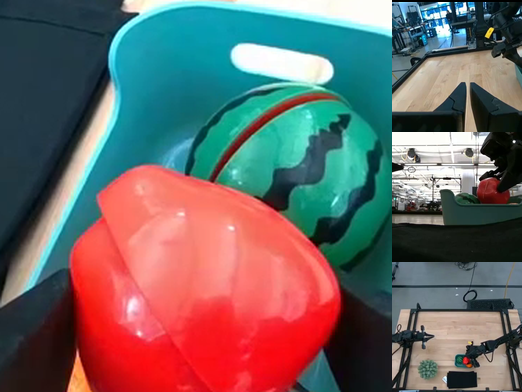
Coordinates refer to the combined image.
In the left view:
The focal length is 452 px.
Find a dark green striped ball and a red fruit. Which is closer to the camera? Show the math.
Dark green striped ball: pixel (305, 152), depth ≈ 11.7 cm
Red fruit: pixel (202, 303), depth ≈ 7.3 cm
Depths: 7.3 < 11.7
Closer: red fruit
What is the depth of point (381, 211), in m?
0.121
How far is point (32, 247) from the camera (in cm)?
18.3
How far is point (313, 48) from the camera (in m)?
0.141
